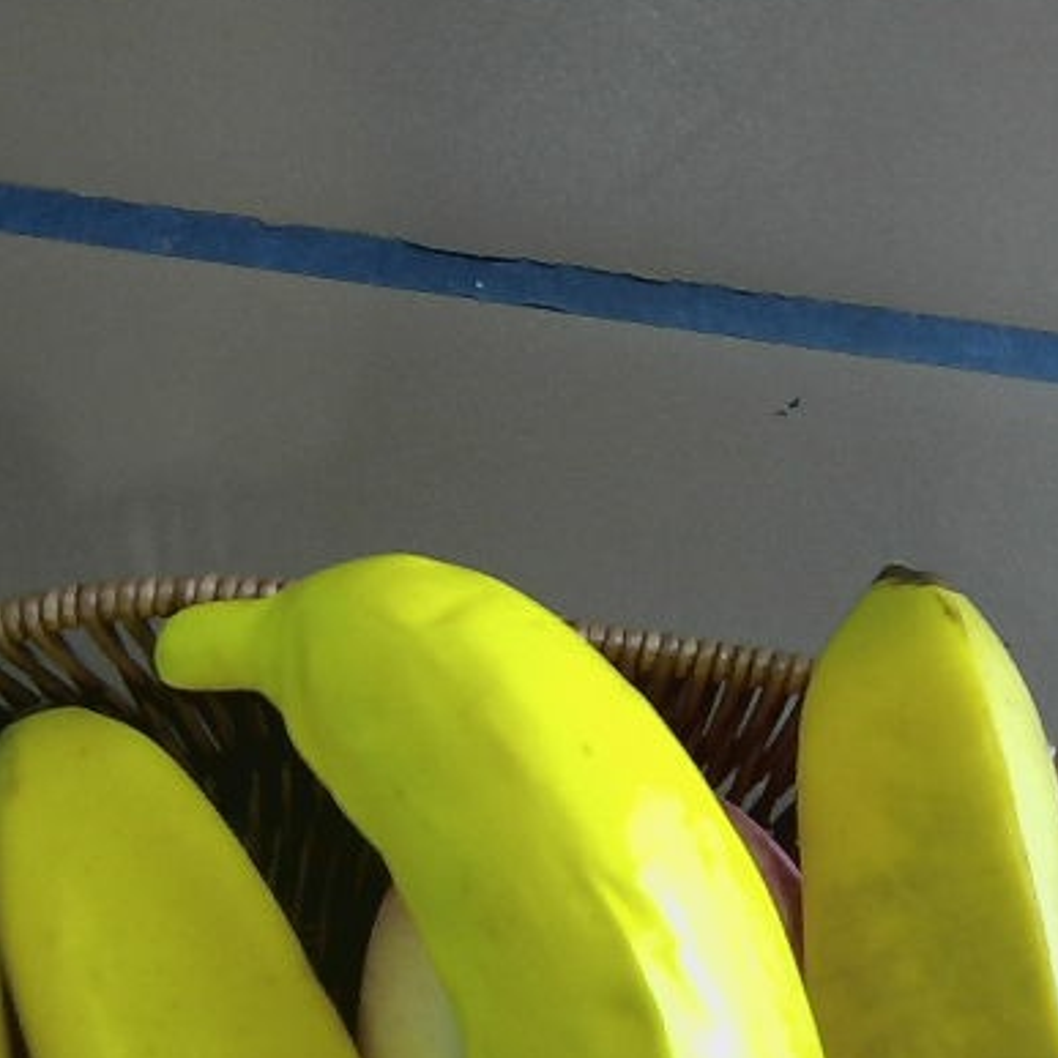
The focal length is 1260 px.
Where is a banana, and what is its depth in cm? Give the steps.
Location: (575, 873)
Edges: (442, 975), (717, 801)
Apparent span = √((717 − 442)² + (975 − 801)²) = 325 px
Real span ≈ 3.8 cm
Depth = focal length × real span / apparent span = 1260 × 3.8 / 325 = 14.7 cm
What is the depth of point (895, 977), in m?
0.165
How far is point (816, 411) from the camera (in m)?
0.257
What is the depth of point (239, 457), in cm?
25.5
